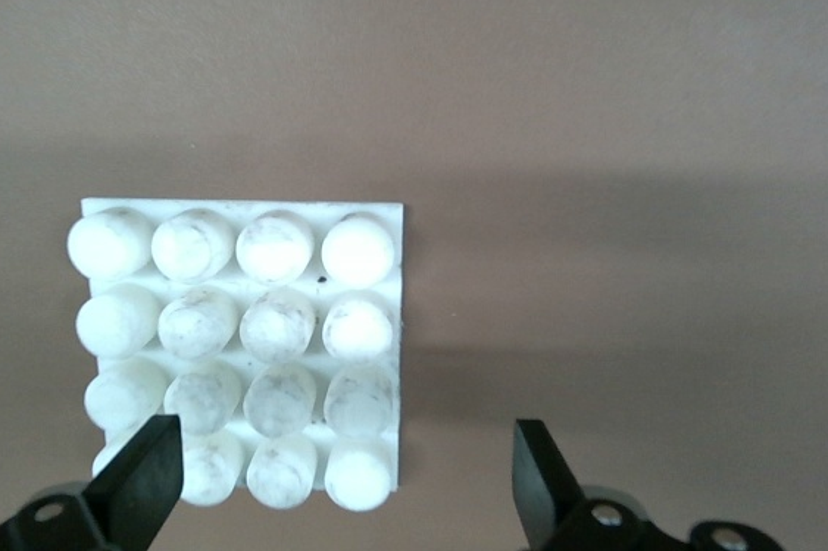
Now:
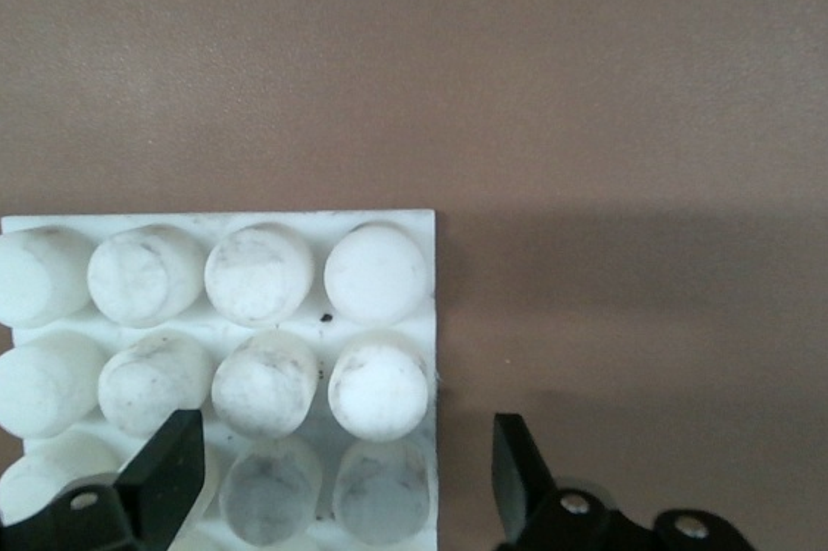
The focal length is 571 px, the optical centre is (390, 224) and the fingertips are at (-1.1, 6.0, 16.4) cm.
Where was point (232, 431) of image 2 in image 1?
[253, 358]
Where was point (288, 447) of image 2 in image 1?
[293, 369]
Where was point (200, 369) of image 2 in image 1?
[231, 314]
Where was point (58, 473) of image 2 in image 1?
[128, 385]
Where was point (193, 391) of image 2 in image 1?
[226, 329]
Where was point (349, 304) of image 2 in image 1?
[338, 272]
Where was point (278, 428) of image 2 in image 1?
[287, 356]
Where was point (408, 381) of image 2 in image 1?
[378, 326]
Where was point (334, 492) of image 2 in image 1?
[325, 402]
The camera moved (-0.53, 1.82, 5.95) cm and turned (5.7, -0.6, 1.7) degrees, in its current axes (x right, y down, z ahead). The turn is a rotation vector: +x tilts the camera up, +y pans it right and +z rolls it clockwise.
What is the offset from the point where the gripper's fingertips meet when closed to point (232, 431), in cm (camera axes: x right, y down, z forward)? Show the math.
Same point in image 1: (253, 358)
Lens distortion: small
Corrected for the turn = (253, 358) rotated by (-5.7, 0.6, -1.7) degrees = (260, 423)
Disparity in x = 260 − 232 = 28 px
Pixels from centre = 260 − 390 = -130 px
Depth = (focal length × move right − pixels from centre × move ahead) / disparity = (571 × (-0.53) − (-130) × 5.95) / 28 = (-302.63 − (-773.5)) / 28 = 470.87 / 28 = 16.8 cm
Right of the camera = (x − centre x) × depth / focal length = (232 − 390) × 16.8 / 571 = -4.6 cm
Down from the camera = (y − centre y) × depth / focal length = (431 − 224) × 16.8 / 571 = 6.1 cm
Offset = (right, down, depth) − fingertips = (-4.6, 6.1, 16.8) − (-1.1, 6.0, 16.4) = (-3.5, 0.1, 0.4) cm
Between the fingers? maybe
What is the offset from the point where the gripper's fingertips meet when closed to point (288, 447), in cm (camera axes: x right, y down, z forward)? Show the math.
Same point in image 1: (293, 369)
Lens distortion: small
Corrected for the turn = (293, 369) rotated by (-5.7, 0.6, -1.7) degrees = (302, 434)
Disparity in x = 302 − 288 = 14 px
Pixels from centre = 302 − 390 = -88 px
Depth = (focal length × move right − pixels from centre × move ahead) / disparity = (571 × (-0.53) − (-88) × 5.95) / 14 = (-302.63 − (-523.6)) / 14 = 220.97 / 14 = 15.8 cm
Right of the camera = (x − centre x) × depth / focal length = (288 − 390) × 15.8 / 571 = -2.8 cm
Down from the camera = (y − centre y) × depth / focal length = (447 − 224) × 15.8 / 571 = 6.2 cm
Offset = (right, down, depth) − fingertips = (-2.8, 6.2, 15.8) − (-1.1, 6.0, 16.4) = (-1.7, 0.2, -0.6) cm
Between the fingers? yes
